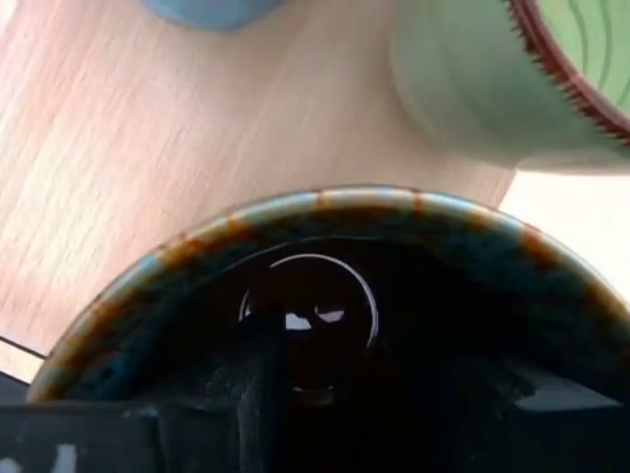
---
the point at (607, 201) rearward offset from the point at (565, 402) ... 27.9 centimetres
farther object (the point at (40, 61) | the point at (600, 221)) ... the point at (600, 221)
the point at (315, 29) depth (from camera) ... 16.3 centimetres
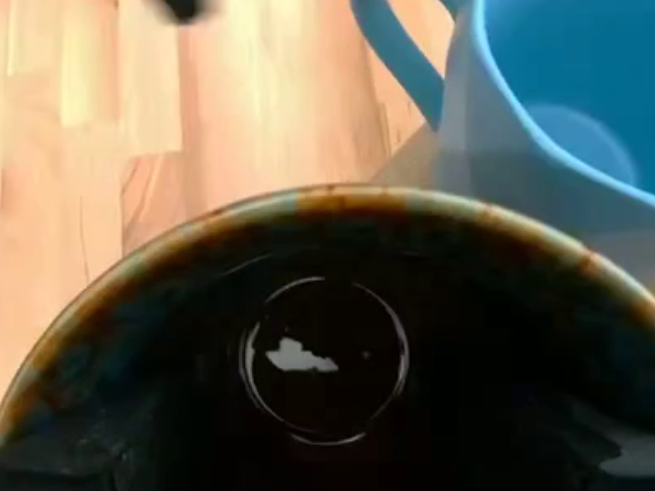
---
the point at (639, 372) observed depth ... 7.9 centimetres
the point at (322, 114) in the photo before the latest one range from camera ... 16.7 centimetres
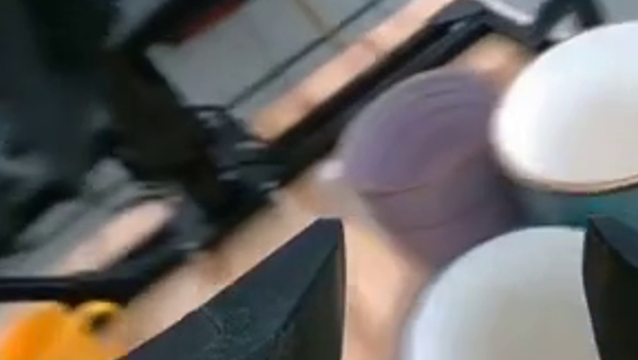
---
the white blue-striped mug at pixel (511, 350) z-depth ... 23.6 centimetres
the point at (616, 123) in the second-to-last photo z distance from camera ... 18.9 centimetres
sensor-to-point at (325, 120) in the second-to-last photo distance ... 37.6 centimetres
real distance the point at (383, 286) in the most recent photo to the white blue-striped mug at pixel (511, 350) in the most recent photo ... 40.5 centimetres
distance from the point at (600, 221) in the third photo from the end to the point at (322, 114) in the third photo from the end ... 28.4 centimetres
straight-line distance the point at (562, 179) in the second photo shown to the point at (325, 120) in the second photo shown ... 28.1 centimetres
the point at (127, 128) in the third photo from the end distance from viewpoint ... 15.8 centimetres
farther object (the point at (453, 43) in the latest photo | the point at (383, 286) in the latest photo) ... the point at (453, 43) in the latest photo
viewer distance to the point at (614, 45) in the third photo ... 28.1 centimetres
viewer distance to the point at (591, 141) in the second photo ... 19.4 centimetres
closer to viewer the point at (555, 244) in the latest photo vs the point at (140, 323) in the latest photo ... the point at (555, 244) in the latest photo
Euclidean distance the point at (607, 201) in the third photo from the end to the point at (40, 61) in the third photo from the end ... 38.0 centimetres
